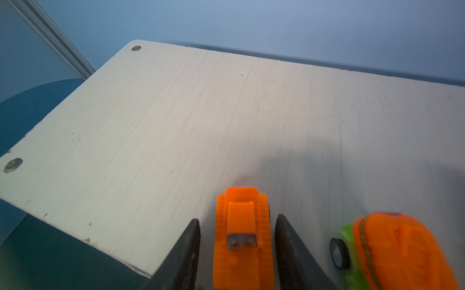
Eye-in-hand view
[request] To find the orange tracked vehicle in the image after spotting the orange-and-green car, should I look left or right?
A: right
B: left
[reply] B
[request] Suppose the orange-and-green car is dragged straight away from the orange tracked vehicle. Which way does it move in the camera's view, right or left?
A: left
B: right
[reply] B
